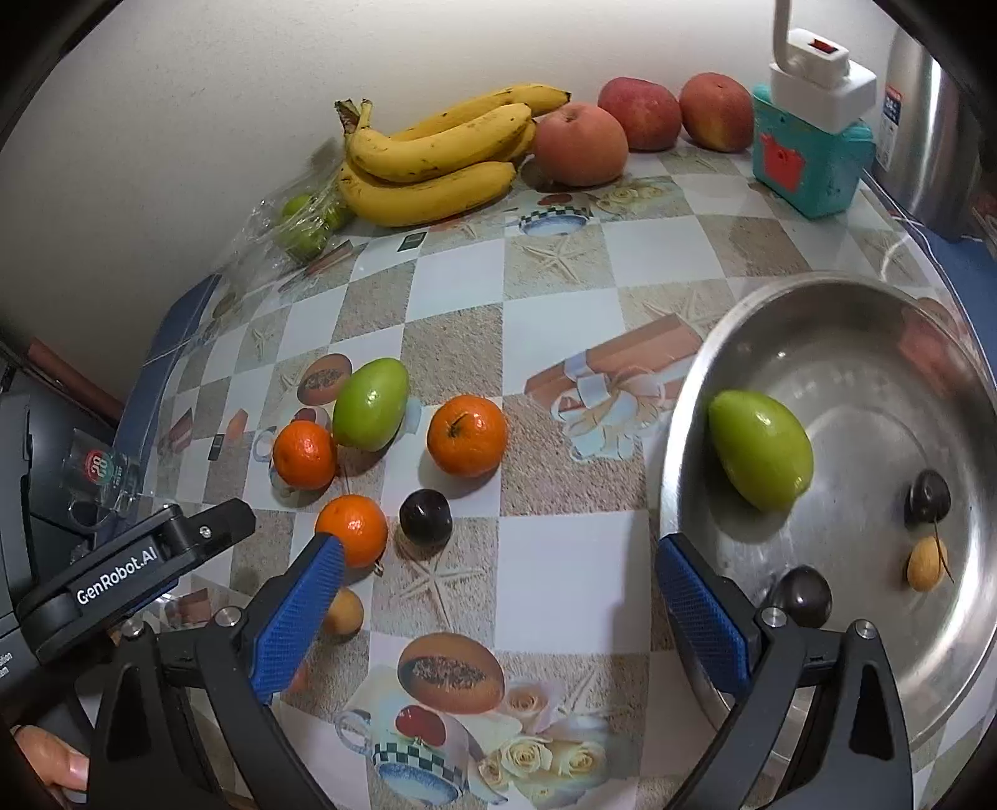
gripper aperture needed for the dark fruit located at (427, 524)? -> 23 millimeters
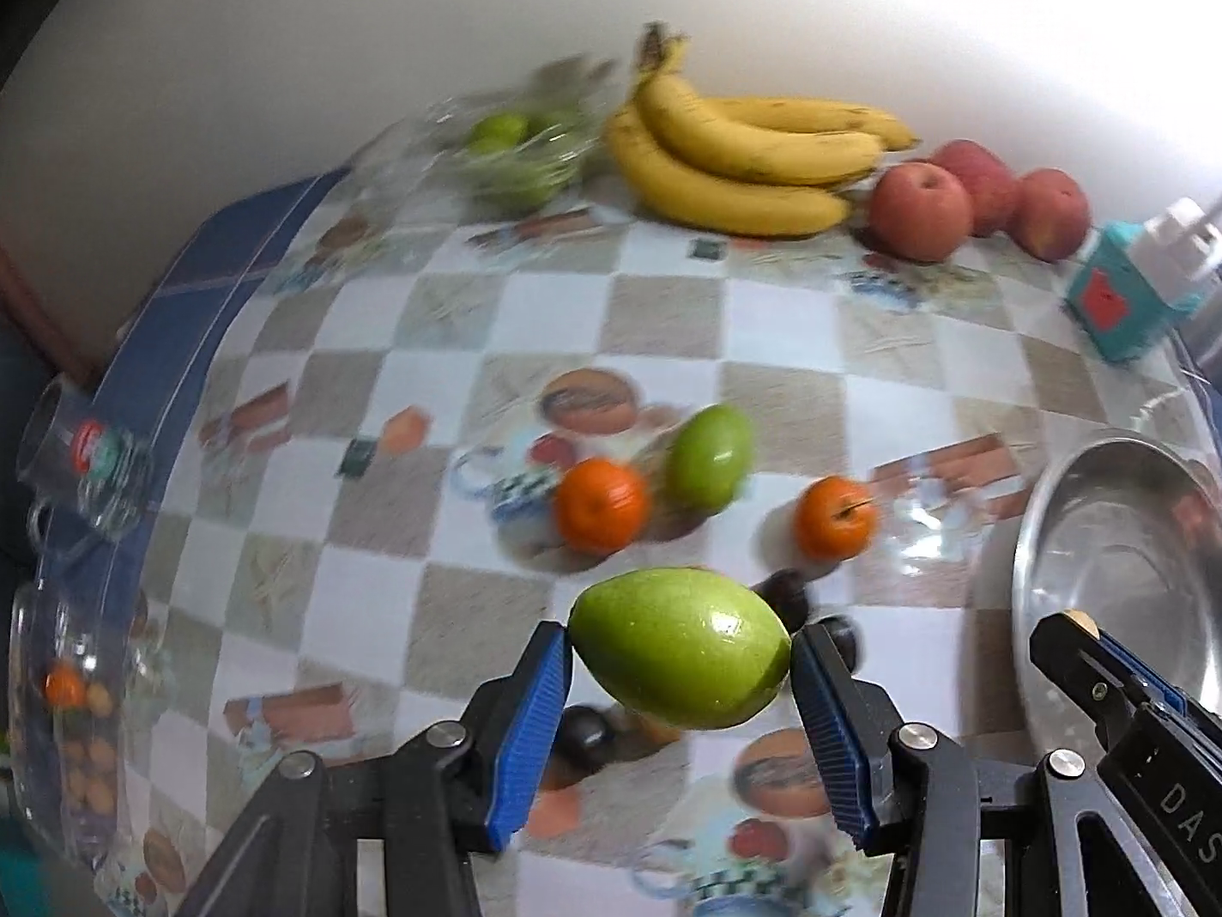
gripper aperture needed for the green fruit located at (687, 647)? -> 34 millimeters
